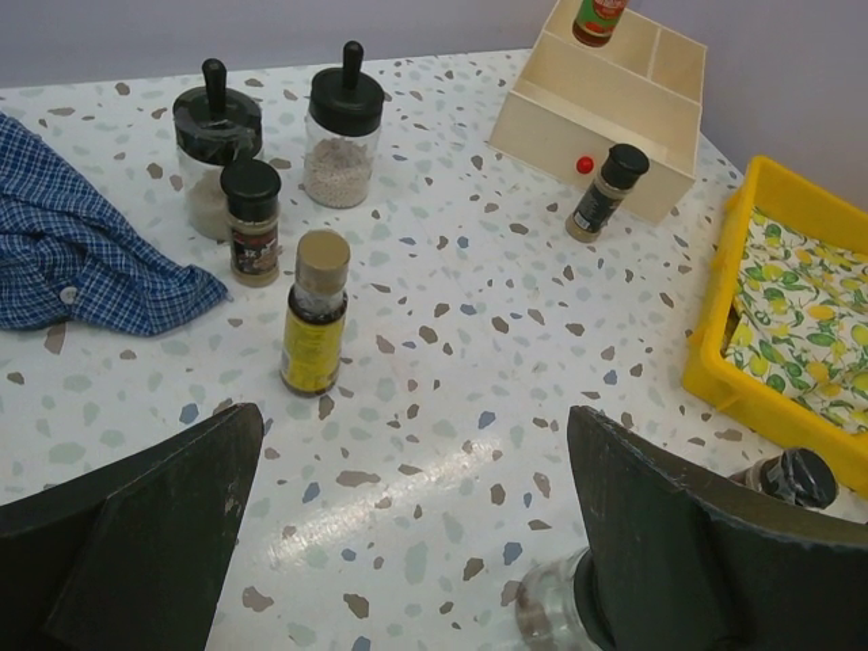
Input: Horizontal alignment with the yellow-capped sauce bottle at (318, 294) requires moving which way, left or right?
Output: left
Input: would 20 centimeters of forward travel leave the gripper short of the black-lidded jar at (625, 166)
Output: yes
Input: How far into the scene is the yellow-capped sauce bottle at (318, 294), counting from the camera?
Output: 30.2 centimeters
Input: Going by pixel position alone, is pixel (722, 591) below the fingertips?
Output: yes
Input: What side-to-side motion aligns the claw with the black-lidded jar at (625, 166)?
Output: 18.3 centimeters right
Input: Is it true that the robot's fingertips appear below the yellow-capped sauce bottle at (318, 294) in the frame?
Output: yes
